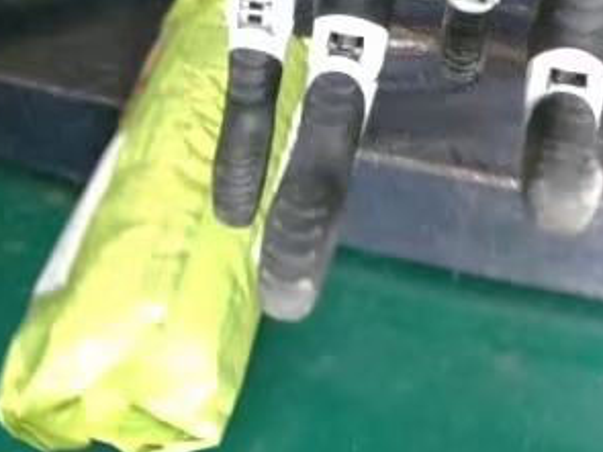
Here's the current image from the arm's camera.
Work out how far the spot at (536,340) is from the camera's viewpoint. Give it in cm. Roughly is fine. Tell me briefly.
From the lens, the spot at (536,340) is about 22 centimetres away.

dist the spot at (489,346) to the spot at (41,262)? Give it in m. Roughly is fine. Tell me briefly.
The distance from the spot at (489,346) to the spot at (41,262) is 0.15 metres.

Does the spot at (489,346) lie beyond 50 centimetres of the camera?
No.

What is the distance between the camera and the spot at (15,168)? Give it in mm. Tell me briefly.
From where the picture was taken, the spot at (15,168) is about 305 millimetres away.

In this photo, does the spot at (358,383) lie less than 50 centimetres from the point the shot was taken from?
Yes.

